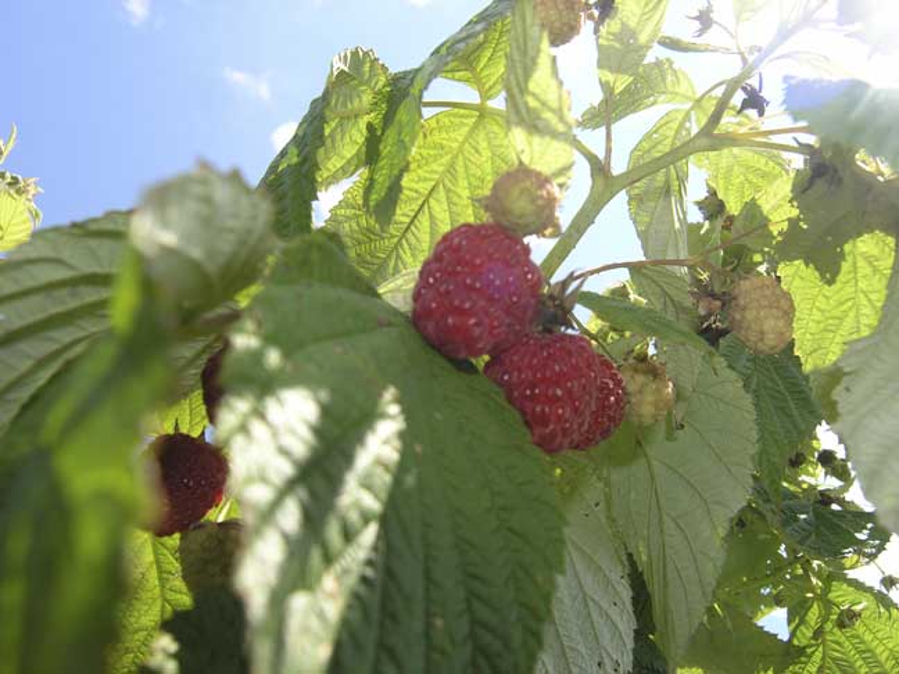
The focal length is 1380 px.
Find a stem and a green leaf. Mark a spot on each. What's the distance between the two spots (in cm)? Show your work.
Stem: pixel (670, 261), depth ≈ 23.0 cm
Green leaf: pixel (686, 499), depth ≈ 24.1 cm
Offset in the image plane ≈ 4.1 cm
Depth offset = 24.1 - 23.0 = 1.1 cm
Total distance = sqrt(offset in the image plane^2 + depth offset^2) = sqrt(4.1^2 + 1.1^2) = 4.2 cm
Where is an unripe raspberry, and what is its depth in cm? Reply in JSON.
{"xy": [762, 315], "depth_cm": 23.4}
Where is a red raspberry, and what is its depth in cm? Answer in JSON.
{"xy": [561, 390], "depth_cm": 18.6}
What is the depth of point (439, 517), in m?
0.163
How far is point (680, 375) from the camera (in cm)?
24.0
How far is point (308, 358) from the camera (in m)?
0.156
